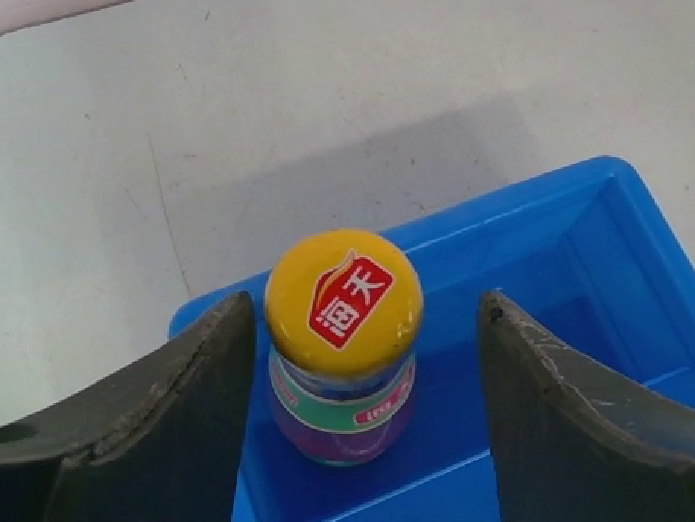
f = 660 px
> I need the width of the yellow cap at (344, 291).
3.2 centimeters
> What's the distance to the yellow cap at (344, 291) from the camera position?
13.3 centimeters
